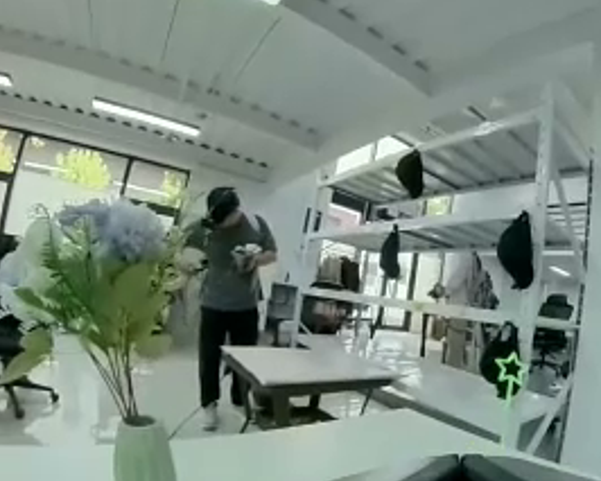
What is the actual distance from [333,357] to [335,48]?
2.88 m

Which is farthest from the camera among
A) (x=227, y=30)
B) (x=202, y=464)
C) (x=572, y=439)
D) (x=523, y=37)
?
(x=227, y=30)

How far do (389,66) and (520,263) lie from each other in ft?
8.07

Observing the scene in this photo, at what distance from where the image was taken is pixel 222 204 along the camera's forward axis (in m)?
2.59

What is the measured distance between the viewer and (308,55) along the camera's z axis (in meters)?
3.56

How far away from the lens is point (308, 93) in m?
4.35

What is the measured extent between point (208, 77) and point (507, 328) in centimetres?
456.3

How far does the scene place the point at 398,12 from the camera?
255.6cm

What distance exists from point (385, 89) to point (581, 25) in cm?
224.1

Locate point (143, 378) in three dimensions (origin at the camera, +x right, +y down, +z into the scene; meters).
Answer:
(-1.778, 1.391, 3.752)

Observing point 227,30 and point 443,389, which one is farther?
point 227,30

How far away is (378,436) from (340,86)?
4017 mm

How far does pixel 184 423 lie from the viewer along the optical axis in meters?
2.64

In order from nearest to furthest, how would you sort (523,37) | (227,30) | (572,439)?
(572,439)
(523,37)
(227,30)

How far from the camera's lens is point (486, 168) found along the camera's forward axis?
206.7 centimetres

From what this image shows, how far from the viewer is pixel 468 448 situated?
0.57 metres

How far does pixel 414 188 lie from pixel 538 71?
160.4 centimetres

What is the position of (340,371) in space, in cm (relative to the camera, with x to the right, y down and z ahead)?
(17.5, 68.4, 175.0)

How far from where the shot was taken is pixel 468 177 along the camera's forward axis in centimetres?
231.7

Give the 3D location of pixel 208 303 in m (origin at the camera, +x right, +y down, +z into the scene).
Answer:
(-0.718, 0.470, 2.810)

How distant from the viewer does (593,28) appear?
160.9 centimetres

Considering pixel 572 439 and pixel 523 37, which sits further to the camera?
pixel 523 37
